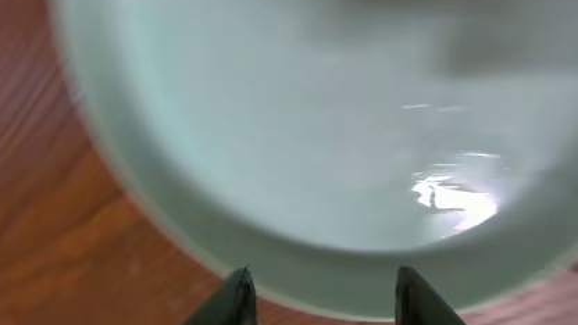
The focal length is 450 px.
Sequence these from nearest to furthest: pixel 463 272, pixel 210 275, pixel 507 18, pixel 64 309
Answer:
pixel 507 18, pixel 463 272, pixel 210 275, pixel 64 309

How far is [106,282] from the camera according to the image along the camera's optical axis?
26.8 centimetres

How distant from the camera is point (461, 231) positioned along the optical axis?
15.2cm

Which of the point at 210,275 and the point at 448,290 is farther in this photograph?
the point at 210,275

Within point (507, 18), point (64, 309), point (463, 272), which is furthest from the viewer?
point (64, 309)

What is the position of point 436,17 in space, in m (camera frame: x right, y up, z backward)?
(0.044, 0.043, -0.130)

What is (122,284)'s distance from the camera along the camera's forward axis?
0.261 m

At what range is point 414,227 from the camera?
0.160m

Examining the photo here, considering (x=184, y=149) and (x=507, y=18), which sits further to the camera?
(x=184, y=149)

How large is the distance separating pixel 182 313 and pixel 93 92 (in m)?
0.131

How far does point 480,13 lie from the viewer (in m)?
0.124

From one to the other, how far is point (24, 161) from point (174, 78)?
0.135m

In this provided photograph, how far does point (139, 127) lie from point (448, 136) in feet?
0.386

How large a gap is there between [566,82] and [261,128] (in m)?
0.102

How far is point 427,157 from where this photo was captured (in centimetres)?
14.8

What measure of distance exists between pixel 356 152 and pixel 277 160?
3.2 cm

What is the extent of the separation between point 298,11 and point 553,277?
4.91 inches

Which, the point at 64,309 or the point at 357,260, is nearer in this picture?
the point at 357,260

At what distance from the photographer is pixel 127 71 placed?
176mm

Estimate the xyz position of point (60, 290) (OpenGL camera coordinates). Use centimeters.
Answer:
(-14.1, -8.0, -29.3)

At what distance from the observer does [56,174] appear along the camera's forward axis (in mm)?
250

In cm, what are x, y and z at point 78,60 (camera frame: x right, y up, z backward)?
(-7.6, 3.7, -16.7)

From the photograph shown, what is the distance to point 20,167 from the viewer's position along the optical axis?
262mm
